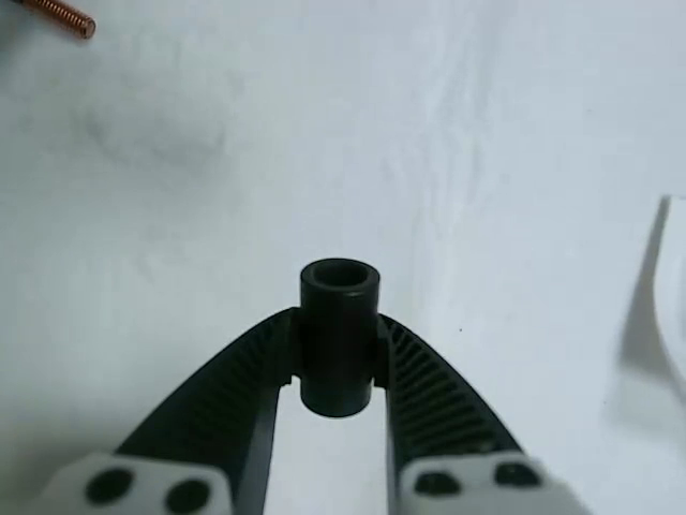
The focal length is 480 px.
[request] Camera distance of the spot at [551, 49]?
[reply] 227 mm
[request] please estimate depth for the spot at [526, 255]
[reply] 237 mm
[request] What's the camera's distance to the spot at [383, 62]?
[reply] 222 mm
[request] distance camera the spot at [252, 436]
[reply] 87 mm
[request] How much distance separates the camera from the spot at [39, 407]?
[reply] 227 mm
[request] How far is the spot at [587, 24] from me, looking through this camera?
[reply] 226 mm
